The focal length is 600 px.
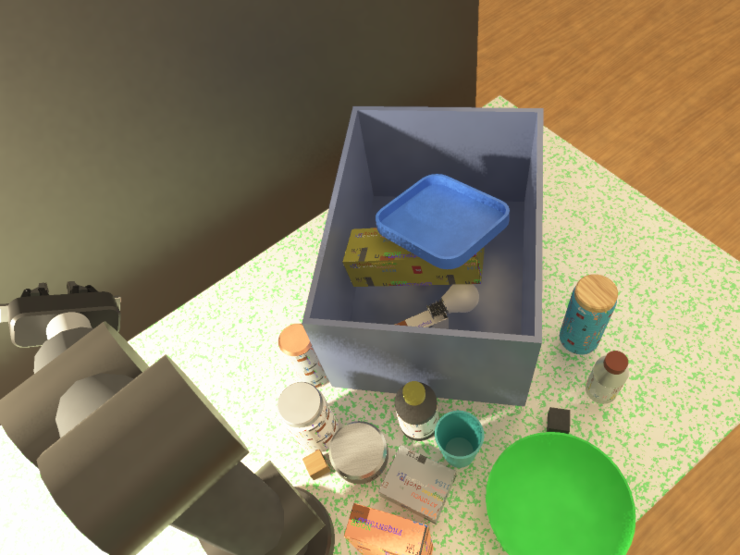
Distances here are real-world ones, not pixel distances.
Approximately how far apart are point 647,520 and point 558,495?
0.993 m

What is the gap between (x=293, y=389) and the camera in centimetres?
82.1

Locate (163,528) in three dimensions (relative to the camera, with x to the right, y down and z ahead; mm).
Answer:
(-160, 195, 463)

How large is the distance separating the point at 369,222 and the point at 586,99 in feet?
5.693

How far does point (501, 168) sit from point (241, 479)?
696mm

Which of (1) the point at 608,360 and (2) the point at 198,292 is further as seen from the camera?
(2) the point at 198,292

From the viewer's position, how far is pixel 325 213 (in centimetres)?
114.6

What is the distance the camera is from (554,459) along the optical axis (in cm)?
83.9

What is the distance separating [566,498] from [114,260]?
80.7cm

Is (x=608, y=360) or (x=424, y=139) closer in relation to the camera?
(x=608, y=360)

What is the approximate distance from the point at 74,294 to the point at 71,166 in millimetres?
257

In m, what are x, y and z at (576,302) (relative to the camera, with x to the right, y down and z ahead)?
(0.288, 0.034, 0.832)

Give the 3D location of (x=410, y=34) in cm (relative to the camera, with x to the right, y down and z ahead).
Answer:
(7.4, -44.8, 110.0)

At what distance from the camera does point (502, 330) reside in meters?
0.966

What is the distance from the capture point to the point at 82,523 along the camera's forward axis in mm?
413

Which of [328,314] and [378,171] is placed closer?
[328,314]

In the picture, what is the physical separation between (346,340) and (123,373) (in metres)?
0.317

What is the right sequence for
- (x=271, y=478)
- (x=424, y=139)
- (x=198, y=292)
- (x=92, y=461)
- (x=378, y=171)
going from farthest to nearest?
(x=198, y=292)
(x=378, y=171)
(x=424, y=139)
(x=271, y=478)
(x=92, y=461)

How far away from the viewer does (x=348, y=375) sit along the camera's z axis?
900mm

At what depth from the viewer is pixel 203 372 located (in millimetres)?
998

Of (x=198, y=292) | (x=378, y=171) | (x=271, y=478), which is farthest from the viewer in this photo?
(x=198, y=292)

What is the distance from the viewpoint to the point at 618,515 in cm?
78.0

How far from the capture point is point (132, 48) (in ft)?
2.632
